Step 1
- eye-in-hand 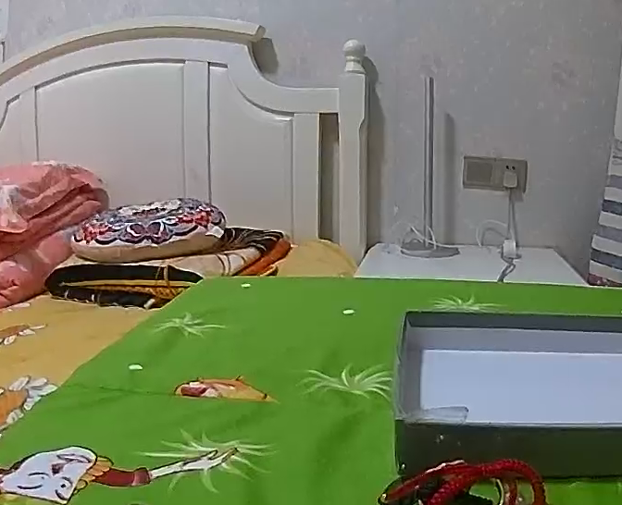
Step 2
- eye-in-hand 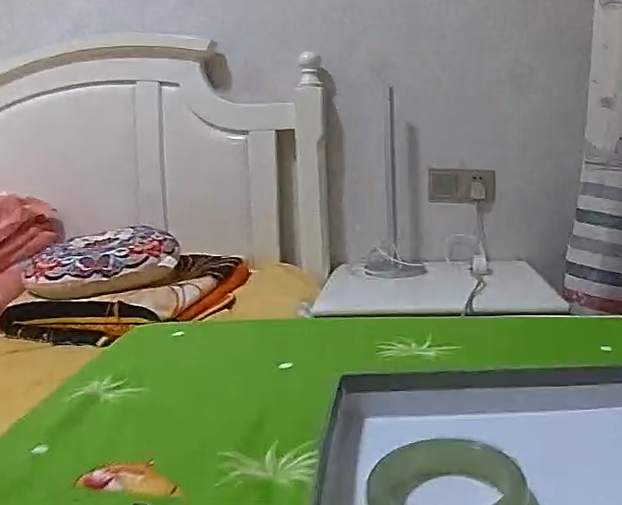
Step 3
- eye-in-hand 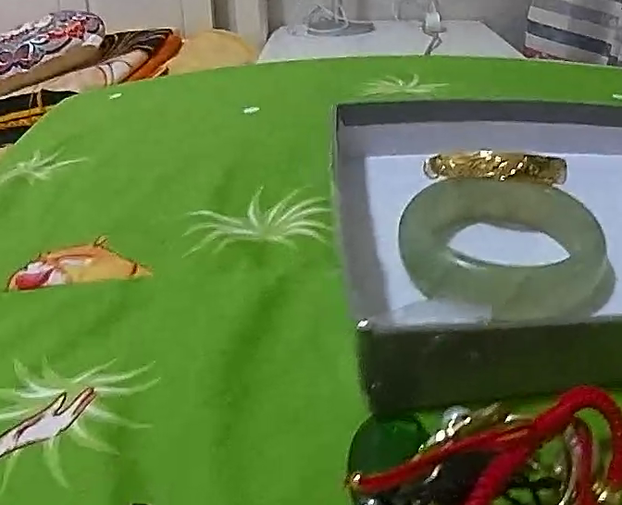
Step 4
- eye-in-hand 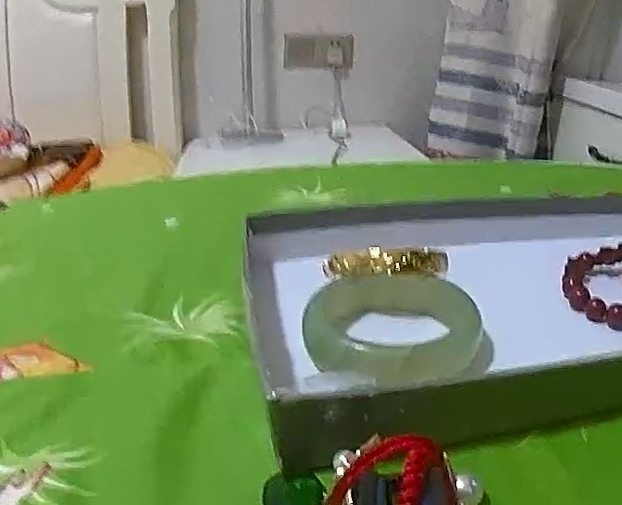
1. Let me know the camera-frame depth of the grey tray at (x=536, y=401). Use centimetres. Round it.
The grey tray at (x=536, y=401) is at a depth of 19 centimeters.
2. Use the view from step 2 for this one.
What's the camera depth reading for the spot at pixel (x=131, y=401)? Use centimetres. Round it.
In camera coordinates, the spot at pixel (x=131, y=401) has a depth of 41 centimeters.
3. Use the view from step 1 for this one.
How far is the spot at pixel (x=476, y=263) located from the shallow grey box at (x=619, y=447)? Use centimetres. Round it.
distance from the spot at pixel (x=476, y=263) to the shallow grey box at (x=619, y=447) is roughly 114 centimeters
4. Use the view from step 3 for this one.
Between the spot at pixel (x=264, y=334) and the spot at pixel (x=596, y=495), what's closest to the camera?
Between the spot at pixel (x=264, y=334) and the spot at pixel (x=596, y=495), the one more in the foreground is the spot at pixel (x=596, y=495).
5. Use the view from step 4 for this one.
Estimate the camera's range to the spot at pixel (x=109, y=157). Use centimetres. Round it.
Seen from the camera, the spot at pixel (x=109, y=157) lies at a depth of 129 centimeters.
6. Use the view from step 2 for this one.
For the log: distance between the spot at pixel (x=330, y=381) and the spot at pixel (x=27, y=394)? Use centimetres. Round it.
Going straight from the spot at pixel (x=330, y=381) to the spot at pixel (x=27, y=394) covers 66 centimeters.
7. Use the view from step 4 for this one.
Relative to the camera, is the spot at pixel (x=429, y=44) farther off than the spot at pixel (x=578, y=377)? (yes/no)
yes
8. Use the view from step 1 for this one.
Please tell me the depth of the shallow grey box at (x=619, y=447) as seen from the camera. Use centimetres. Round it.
The range from the camera to the shallow grey box at (x=619, y=447) is 24 centimeters.
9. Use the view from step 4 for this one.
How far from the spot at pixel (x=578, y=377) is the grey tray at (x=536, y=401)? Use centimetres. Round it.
Straight-line distance, the grey tray at (x=536, y=401) to the spot at pixel (x=578, y=377): 2 centimeters.
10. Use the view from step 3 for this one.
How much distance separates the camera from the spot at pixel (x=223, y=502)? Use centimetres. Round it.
In camera coordinates, the spot at pixel (x=223, y=502) has a depth of 14 centimeters.
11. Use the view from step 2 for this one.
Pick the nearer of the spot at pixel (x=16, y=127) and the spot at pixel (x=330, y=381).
The spot at pixel (x=16, y=127) and the spot at pixel (x=330, y=381) differ in depth, and the closer of them is the spot at pixel (x=330, y=381).
